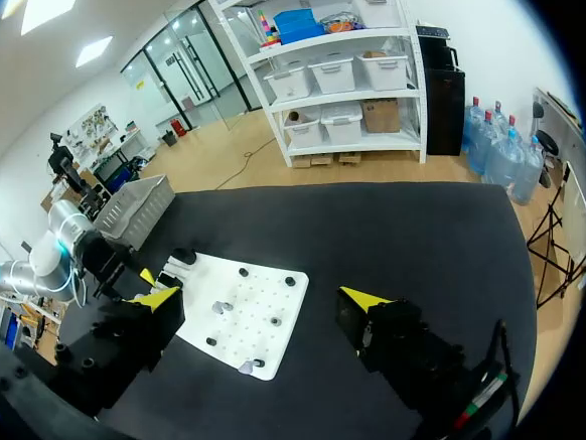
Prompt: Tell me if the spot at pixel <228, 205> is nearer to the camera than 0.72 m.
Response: Yes.

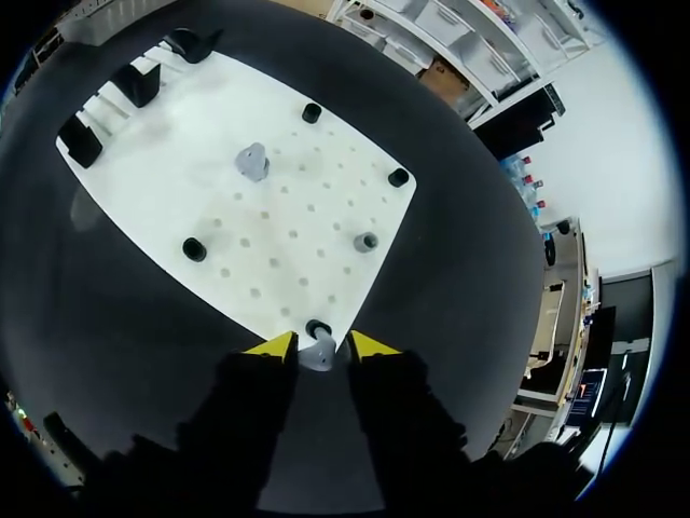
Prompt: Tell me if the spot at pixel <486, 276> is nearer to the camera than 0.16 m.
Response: No.

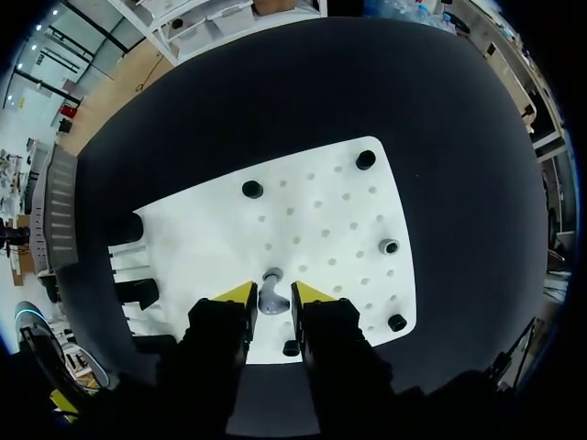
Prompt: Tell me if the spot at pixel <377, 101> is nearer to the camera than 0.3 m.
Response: Yes.

